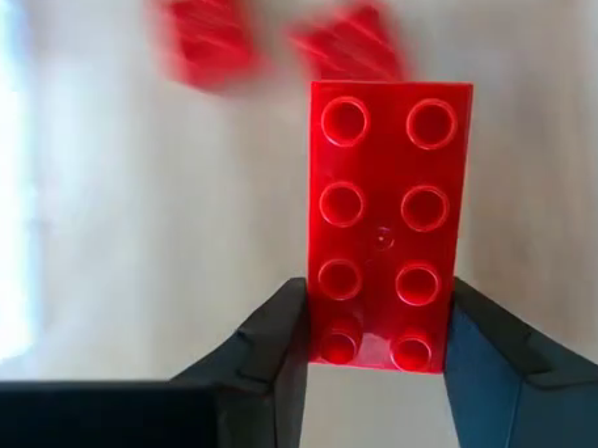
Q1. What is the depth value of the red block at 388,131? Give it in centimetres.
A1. Roughly 8.2 centimetres

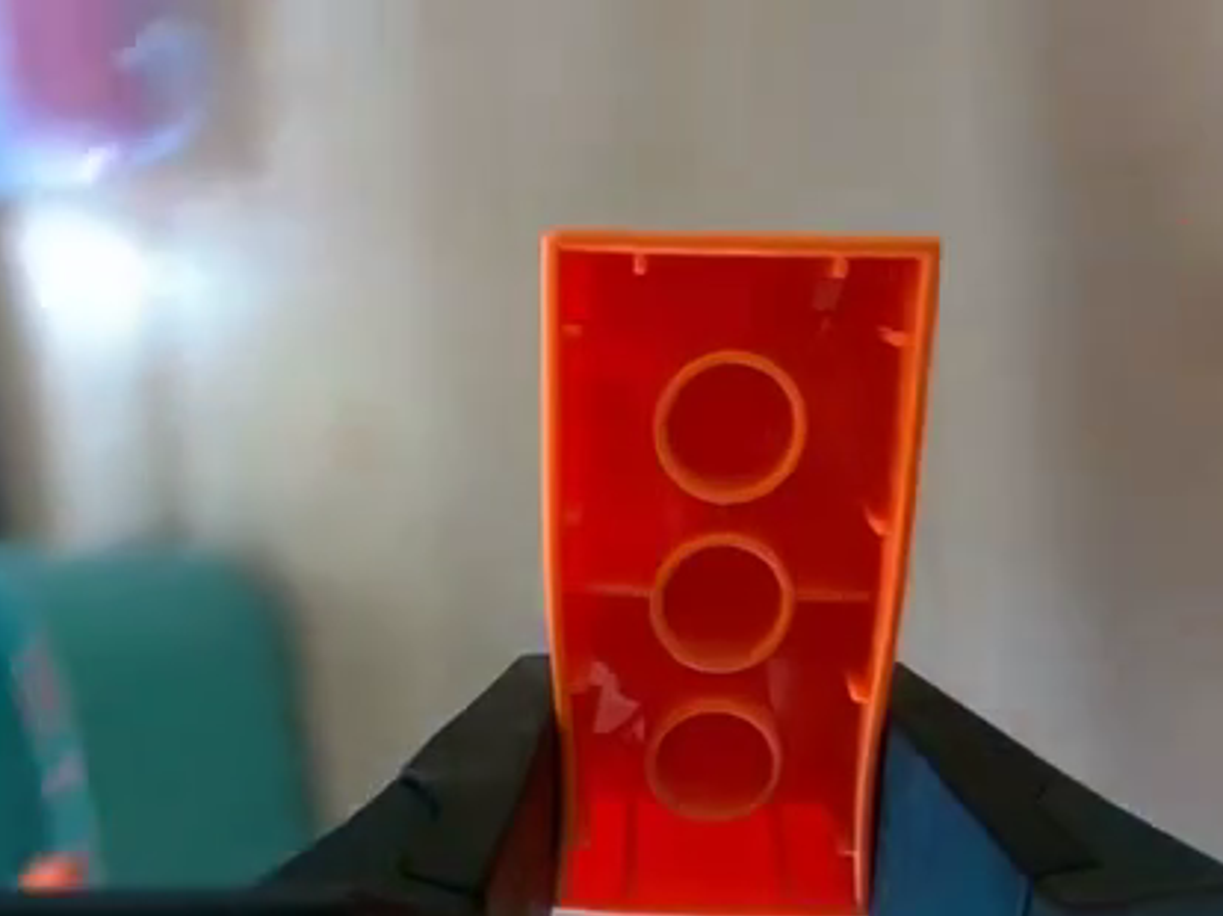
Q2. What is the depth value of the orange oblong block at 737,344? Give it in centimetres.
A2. Roughly 8.1 centimetres

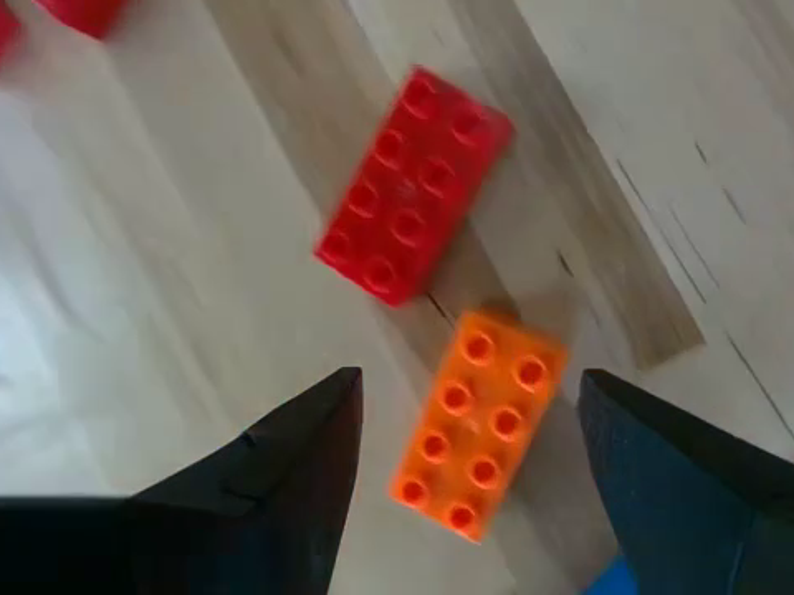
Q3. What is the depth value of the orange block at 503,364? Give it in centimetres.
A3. Roughly 15.6 centimetres

